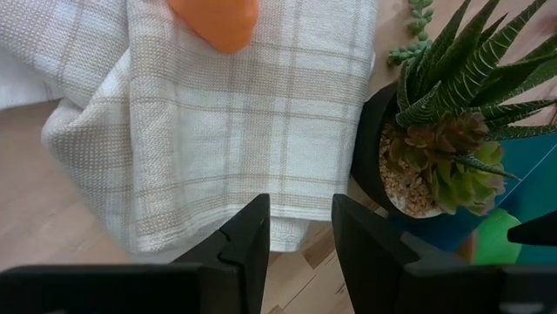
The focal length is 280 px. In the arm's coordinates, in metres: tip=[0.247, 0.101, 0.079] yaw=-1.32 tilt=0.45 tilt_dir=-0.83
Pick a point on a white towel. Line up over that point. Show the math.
White towel: at (218, 131)
Going straight down, the gripper lands at: (250, 174)
Gap right in the picture ≈ -0.020 m
Gap up in the picture ≈ 0.027 m
Picture right, in the arm's axes = (cos(yaw), sin(yaw)) = (cos(-1.32), sin(-1.32)) = (0.248, -0.969)
Picture up, in the arm's axes = (-sin(yaw), cos(yaw)) = (0.969, 0.248)
Move = gap right * picture right + gap up * picture up = -0.020 * (0.248, -0.969) + 0.027 * (0.969, 0.248) = (0.021, 0.026) m
Goal = tip + move = (0.247, 0.101) + (0.021, 0.026) = (0.268, 0.127) m
Distance to move = sqrt(0.021^2 + 0.026^2) = 0.033 m
Lined up before moving (within 0.02 m)? 0.033 >= 0.02, so no
